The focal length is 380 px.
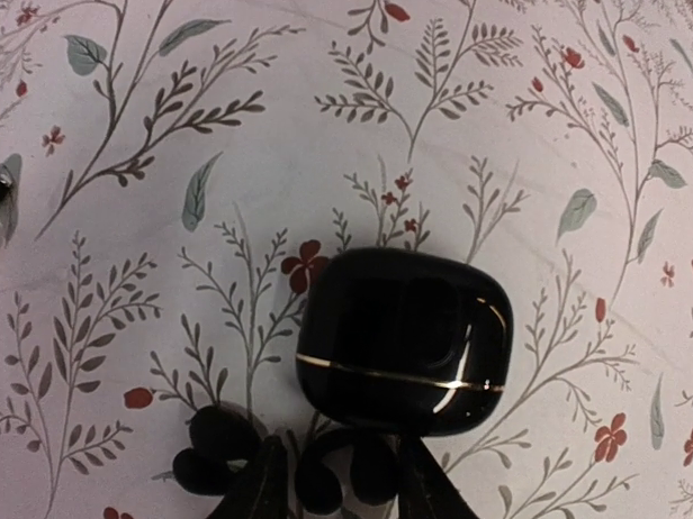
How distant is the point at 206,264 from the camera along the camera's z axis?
0.336 feet

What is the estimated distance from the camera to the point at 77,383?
0.09 m

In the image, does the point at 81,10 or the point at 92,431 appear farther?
the point at 81,10

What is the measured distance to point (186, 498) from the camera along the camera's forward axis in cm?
9.0

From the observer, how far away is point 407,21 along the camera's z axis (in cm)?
12.4

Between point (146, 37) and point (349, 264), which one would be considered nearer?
point (349, 264)

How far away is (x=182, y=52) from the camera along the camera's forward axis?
4.44 inches

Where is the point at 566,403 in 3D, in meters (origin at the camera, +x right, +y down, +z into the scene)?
(0.072, 0.047, 0.106)

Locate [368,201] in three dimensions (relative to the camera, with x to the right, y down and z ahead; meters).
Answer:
(0.006, -0.017, 0.110)

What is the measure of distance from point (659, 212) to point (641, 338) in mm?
54

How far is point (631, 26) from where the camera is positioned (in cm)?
14.4

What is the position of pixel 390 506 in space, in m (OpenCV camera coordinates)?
(0.013, 0.072, 0.096)

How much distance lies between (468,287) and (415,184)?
0.04 meters

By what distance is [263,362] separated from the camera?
100 mm

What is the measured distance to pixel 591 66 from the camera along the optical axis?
5.18 inches

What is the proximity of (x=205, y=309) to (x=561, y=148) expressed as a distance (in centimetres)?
13.1

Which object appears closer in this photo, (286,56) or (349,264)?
(349,264)

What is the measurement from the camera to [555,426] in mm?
104

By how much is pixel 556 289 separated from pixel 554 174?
4.0 centimetres

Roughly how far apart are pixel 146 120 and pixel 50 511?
0.14m

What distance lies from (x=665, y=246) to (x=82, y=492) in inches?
9.10
